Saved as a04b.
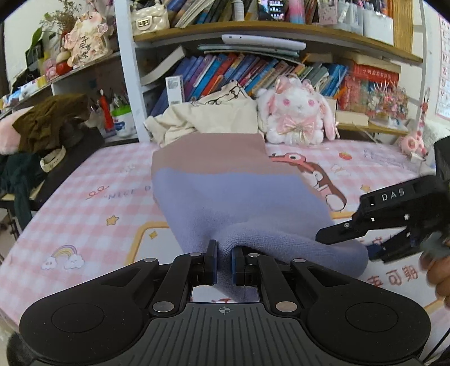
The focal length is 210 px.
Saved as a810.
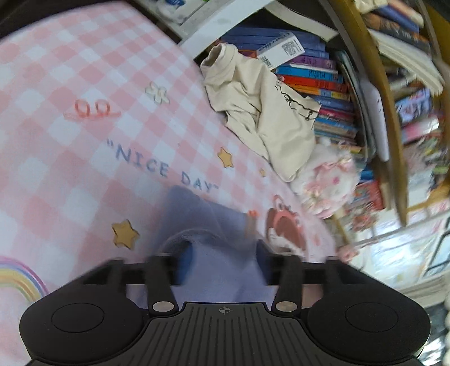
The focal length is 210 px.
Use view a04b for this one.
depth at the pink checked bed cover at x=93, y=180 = 45.0 cm.
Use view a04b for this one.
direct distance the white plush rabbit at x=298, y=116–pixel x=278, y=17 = 29.6 cm.
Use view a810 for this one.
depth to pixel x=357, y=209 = 68.0 cm.
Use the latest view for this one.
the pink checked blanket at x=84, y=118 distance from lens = 15.7 cm.
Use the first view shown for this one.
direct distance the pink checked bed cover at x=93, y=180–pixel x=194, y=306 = 51.0 cm.
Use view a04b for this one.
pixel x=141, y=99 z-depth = 52.5 cm.
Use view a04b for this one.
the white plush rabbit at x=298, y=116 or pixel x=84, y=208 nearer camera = Pixel x=84, y=208.
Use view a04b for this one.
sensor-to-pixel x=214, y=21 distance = 45.1 cm.
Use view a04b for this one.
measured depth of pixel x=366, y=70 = 47.4 cm.
